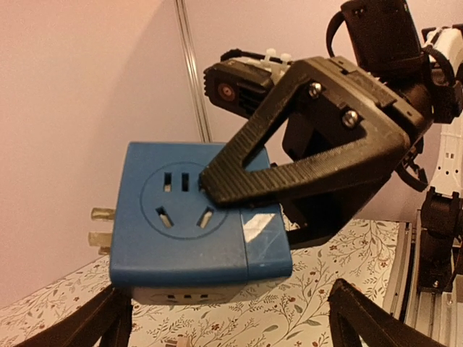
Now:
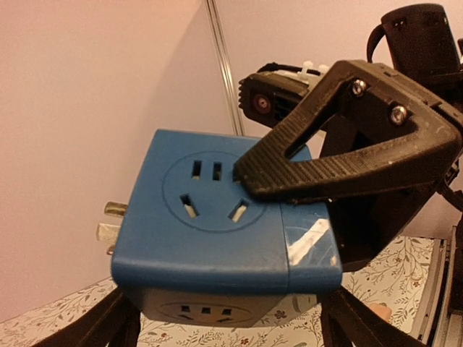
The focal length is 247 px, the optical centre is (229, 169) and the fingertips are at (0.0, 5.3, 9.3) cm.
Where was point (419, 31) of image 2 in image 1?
[379, 18]
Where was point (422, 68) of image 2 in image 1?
[383, 54]
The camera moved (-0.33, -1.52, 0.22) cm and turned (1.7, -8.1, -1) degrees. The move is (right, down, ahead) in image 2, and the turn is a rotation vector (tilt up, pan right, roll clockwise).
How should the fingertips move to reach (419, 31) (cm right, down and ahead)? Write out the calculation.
Match in image 1: (379, 18)
Lens distortion: too large to triangulate
Depth: about 11.3 cm
Right of the camera: about 12.8 cm
Down from the camera: about -9.3 cm
Offset = (right, down, depth) - fingertips = (12.8, -9.3, 11.3) - (0.0, 5.3, 9.3) = (12.8, -14.6, 2.0) cm
Is that point where the fingertips would close? no
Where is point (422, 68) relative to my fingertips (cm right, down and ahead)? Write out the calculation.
Match in image 1: (383, 54)
Lens distortion: too large to triangulate
Depth: about 12.3 cm
Right of the camera: about 13.1 cm
Down from the camera: about -6.9 cm
Offset = (right, down, depth) - fingertips = (13.1, -6.9, 12.3) - (0.0, 5.3, 9.3) = (13.1, -12.2, 3.0) cm
Is that point where the fingertips would close? no
